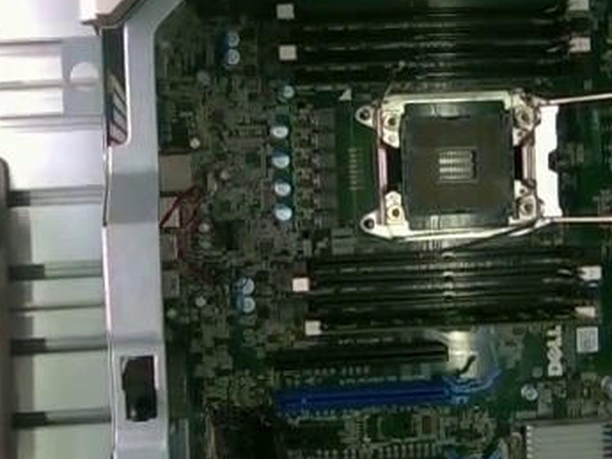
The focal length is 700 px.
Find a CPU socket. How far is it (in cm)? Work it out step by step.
Pixel: (456, 160)
Endpoints: (378, 167), (536, 162)
Apparent span = √((536 − 378)² + (167 − 162)²) = 158 px
True span ≈ 8.1 cm
Distance from the camera = focal length × true span ÷ apparent span = 700 × 8.1 ÷ 158 = 35.9 cm
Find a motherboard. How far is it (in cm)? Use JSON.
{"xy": [440, 201], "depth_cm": 35.9}
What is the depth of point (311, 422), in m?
0.36
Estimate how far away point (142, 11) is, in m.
0.22
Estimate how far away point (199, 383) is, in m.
0.36
